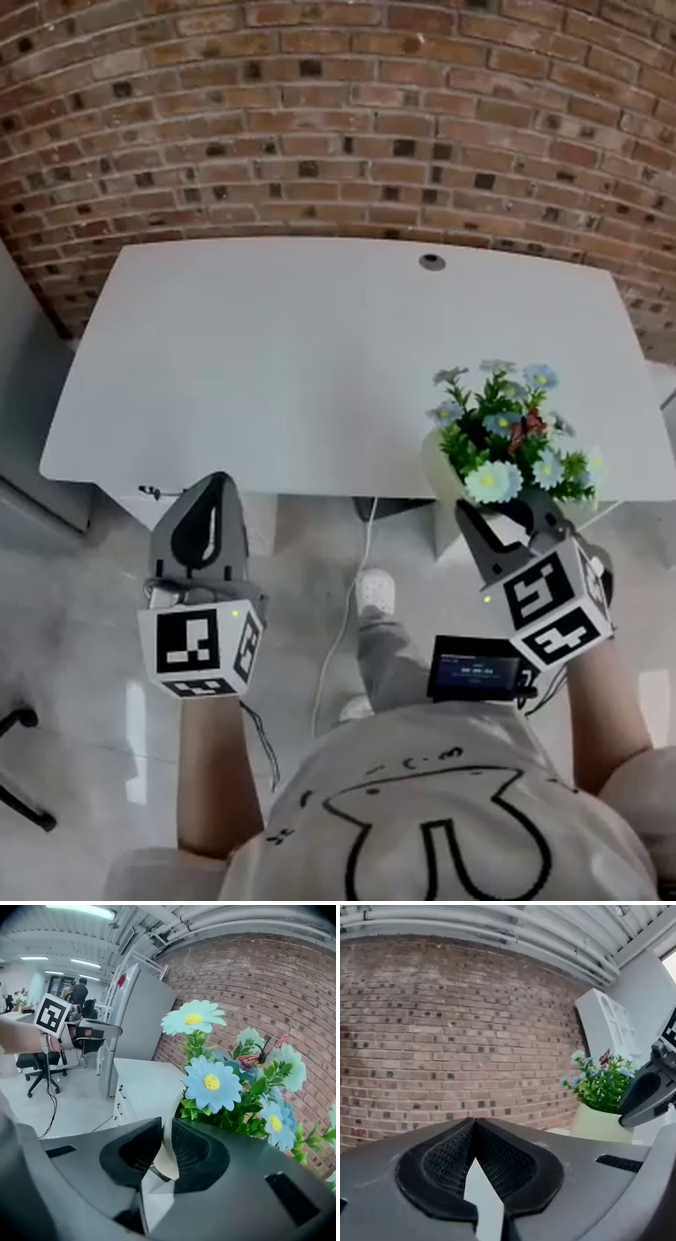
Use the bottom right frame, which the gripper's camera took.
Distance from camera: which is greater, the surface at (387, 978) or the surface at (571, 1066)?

The surface at (571, 1066).

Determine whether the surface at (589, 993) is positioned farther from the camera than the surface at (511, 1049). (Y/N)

Y.

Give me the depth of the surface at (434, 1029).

734 mm.

